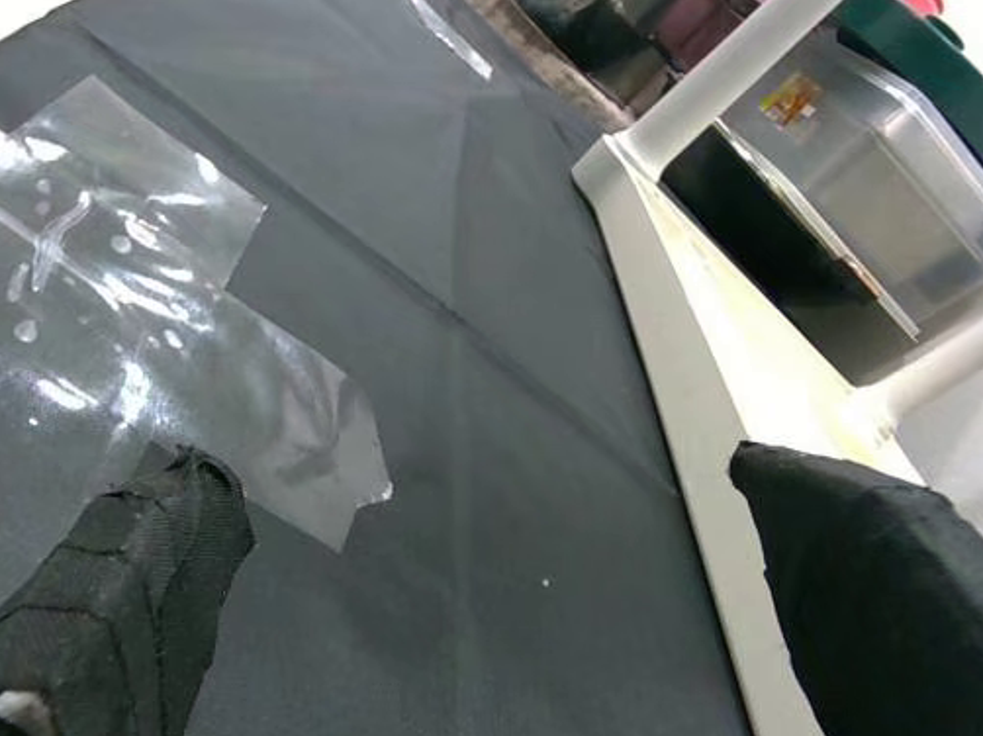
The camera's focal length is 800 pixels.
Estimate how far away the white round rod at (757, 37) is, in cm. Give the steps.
Real size ≈ 3.8 cm
Endpoints: (742, 21), (779, 59)
Size in the image = sqrt((779 - 742)^2 + (59 - 21)^2) = 53 px
Distance from the camera = focal length * real size / size in the image = 800 * 3.8 / 53 = 57.4 cm
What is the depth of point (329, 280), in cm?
24.4
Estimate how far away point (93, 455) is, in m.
0.152
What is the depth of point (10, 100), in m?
0.197
